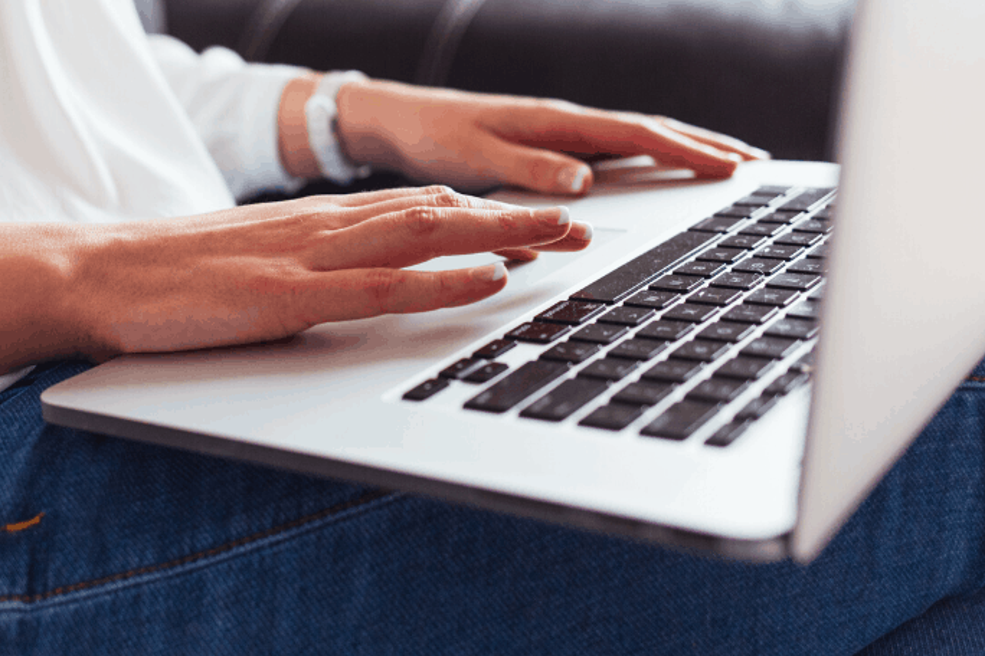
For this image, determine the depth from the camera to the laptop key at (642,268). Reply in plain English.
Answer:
The picture puts the laptop key at (642,268) at a depth of 24.7 in.
